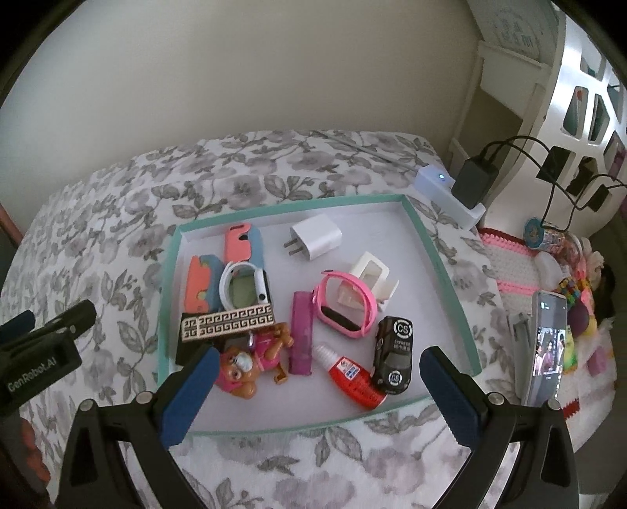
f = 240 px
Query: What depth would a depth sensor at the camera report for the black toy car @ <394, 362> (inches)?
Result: Approx. 6.9 in.
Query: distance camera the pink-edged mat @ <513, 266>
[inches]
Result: Approx. 11.1 in.
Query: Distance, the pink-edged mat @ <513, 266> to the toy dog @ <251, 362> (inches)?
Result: Approx. 15.0 in.
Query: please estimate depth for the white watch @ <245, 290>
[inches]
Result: Approx. 9.0 in.
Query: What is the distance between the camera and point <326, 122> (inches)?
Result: Approx. 17.7 in.
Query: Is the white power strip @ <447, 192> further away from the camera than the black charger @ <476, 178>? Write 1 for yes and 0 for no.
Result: 1
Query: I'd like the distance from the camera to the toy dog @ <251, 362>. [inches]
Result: Approx. 7.1 in.
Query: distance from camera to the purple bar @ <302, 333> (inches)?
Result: Approx. 8.4 in.
